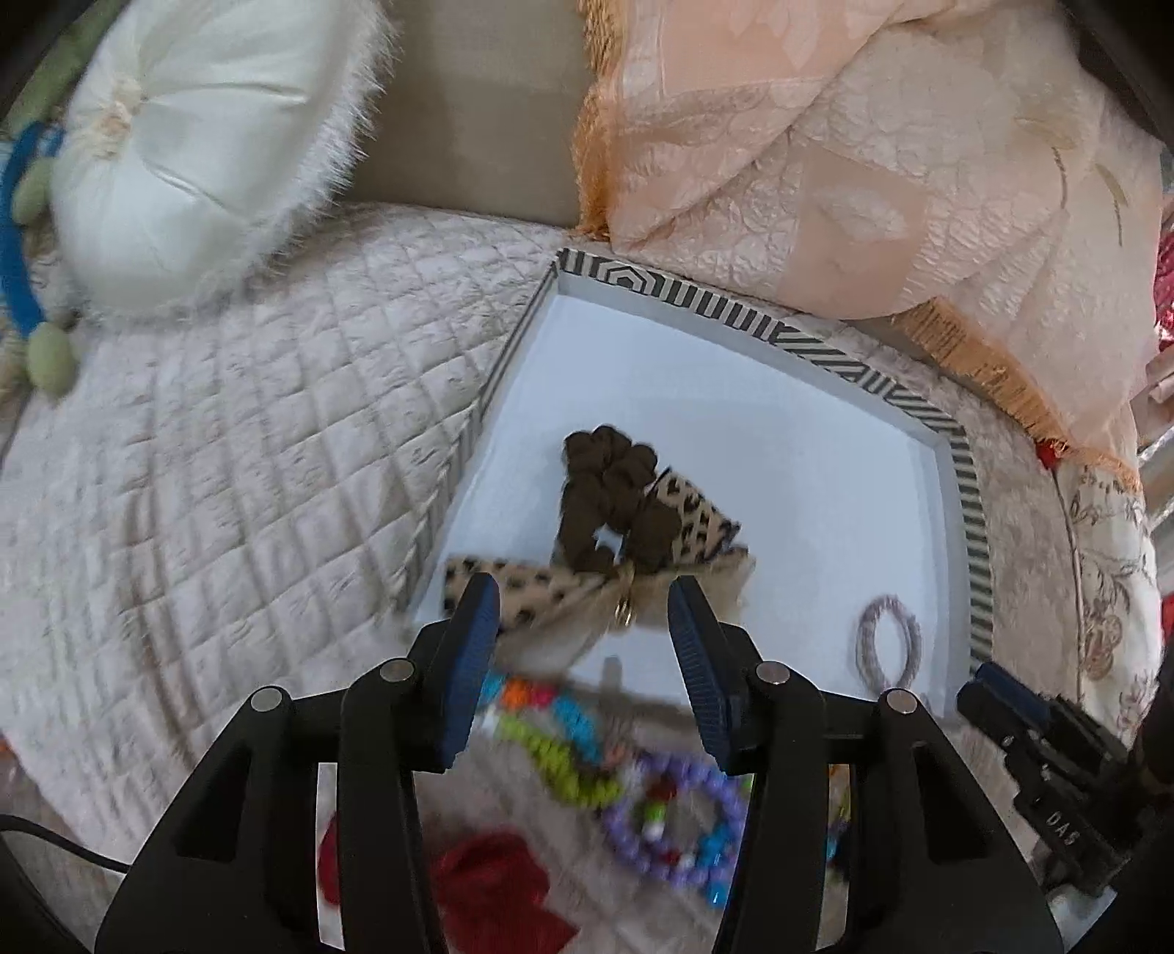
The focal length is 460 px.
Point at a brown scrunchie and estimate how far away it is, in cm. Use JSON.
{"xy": [609, 472], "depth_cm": 20.5}
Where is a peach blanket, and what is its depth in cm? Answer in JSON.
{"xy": [792, 127], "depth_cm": 21.9}
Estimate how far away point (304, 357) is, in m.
0.237
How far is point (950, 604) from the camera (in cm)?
22.7
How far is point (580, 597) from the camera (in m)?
0.172
